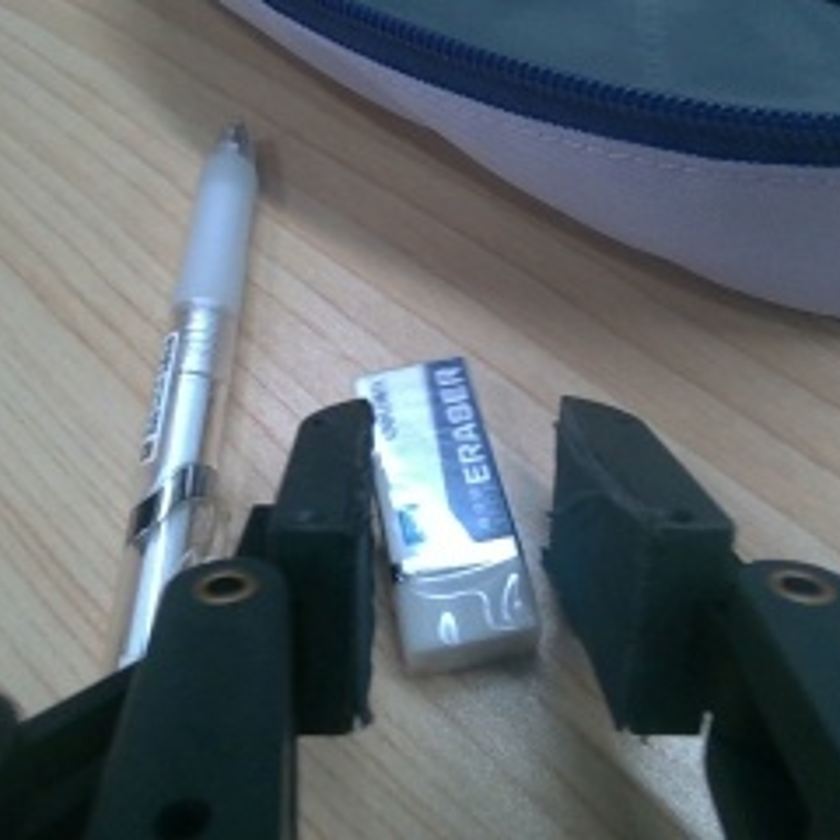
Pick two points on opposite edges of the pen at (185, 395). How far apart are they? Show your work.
Real span ~ 1.0 cm
Edges: (156, 392), (222, 400)
Apparent span = sqrt((222 - 156)**2 + (400 - 392)**2) = 66 px
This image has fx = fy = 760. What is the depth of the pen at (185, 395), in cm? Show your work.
Depth = focal length * real span / apparent span = 760 * 1.0 / 66 = 11.5 cm
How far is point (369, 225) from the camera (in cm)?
14.9
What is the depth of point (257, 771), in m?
0.05
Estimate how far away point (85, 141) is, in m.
0.17
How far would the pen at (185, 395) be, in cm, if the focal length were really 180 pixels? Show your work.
Depth = focal length * real span / apparent span = 180 * 1.0 / 66 = 2.7 cm
